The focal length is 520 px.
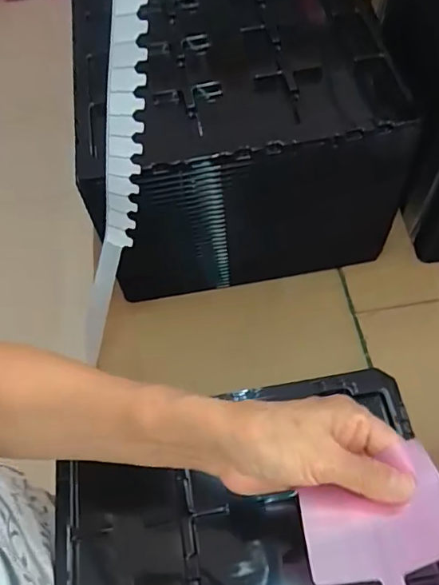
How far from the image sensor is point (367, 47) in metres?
0.523

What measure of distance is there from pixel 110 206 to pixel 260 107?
181 mm

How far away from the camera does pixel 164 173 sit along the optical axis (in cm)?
48.2

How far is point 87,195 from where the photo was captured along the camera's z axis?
0.488 meters

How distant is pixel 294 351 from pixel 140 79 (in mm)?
430

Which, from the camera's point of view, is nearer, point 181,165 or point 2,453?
point 2,453

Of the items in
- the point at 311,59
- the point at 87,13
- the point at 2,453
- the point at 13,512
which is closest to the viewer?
the point at 2,453

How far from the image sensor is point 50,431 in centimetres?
35.7

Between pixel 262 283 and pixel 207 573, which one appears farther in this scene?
pixel 262 283

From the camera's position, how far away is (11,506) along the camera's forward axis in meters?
0.462

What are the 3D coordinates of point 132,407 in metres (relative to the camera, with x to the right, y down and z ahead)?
(-0.056, 0.074, 0.339)

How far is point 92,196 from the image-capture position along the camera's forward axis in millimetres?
486

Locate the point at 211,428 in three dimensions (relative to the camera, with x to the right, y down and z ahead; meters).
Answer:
(-0.005, 0.084, 0.321)

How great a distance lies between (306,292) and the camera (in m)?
0.678

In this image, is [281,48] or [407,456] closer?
[407,456]

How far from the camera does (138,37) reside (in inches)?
15.04

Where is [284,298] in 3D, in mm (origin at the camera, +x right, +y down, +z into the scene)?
(85, 8, 680)

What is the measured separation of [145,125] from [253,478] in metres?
0.291

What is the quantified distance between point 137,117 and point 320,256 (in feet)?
1.007

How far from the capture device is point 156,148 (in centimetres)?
45.6

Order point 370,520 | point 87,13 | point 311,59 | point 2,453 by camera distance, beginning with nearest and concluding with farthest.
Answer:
point 370,520 → point 2,453 → point 311,59 → point 87,13

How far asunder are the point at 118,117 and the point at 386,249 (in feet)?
1.295

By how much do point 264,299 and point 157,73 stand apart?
30.4 centimetres
